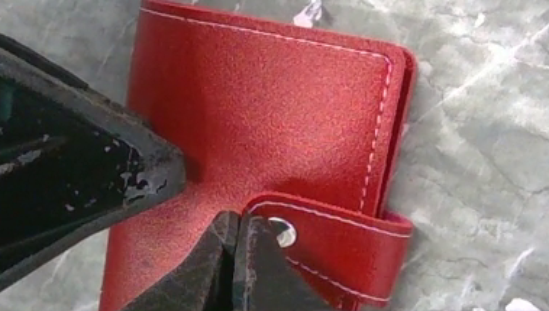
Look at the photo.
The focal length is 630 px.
How far off is the wallet at x=265, y=113 from whoever took this picture, in mm?
Answer: 154
Which is farther away in this picture, the spot at x=168, y=104 or the spot at x=38, y=217?
Answer: spot at x=168, y=104
Please tell me the depth of the spot at x=261, y=16 as seen from the camera. (Unit: mm)
Answer: 169
what's the real distance the spot at x=168, y=104 to the wallet at x=265, y=113
(Unit: mm)
Answer: 29
distance from the spot at x=261, y=16 to the spot at x=202, y=190, in mm?
Answer: 49
What is the distance between the camera and the spot at x=202, y=190, in mm?
Answer: 166
Can you tell if the spot at x=103, y=182 is more than 200 millimetres away from the camera?
Answer: No
How far into the scene is the spot at x=336, y=29, counting from the camera, in mm?
Answer: 162
